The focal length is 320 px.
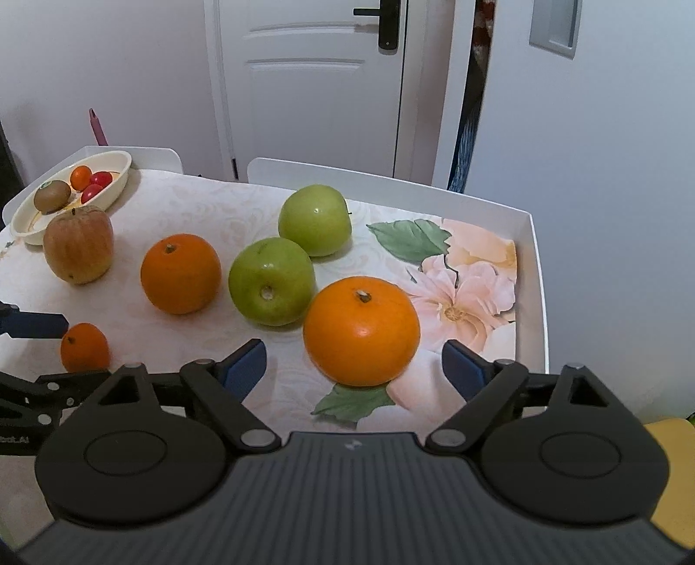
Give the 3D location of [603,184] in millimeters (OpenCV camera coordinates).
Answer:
(269, -88, 259)

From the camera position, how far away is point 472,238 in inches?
10.23

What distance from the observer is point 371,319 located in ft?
0.50

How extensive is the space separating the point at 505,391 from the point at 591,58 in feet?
1.01

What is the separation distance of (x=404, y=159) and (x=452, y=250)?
0.98 m

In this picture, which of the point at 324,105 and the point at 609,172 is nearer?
the point at 609,172

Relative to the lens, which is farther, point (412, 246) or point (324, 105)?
point (324, 105)

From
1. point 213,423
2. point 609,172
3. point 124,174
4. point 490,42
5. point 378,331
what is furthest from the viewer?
point 124,174

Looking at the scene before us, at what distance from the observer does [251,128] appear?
1272 millimetres

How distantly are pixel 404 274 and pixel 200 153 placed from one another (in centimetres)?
135.1

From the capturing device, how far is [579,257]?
12.82 inches

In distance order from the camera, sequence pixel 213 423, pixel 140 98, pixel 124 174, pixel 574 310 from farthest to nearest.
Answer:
pixel 140 98 → pixel 574 310 → pixel 124 174 → pixel 213 423

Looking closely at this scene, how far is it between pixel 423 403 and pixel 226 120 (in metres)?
1.46

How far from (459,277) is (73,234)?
306 mm

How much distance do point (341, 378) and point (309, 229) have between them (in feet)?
0.35

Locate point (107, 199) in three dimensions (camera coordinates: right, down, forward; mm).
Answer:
(-276, -76, 285)

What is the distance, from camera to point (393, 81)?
38.10 inches

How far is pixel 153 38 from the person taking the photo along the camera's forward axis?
2.548 feet

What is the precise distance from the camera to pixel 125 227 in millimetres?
277

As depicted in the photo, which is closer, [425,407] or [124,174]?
[425,407]

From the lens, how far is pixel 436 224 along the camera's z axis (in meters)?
0.27

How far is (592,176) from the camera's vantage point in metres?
0.26

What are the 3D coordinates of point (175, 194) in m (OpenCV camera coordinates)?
(-0.196, -0.081, 0.318)
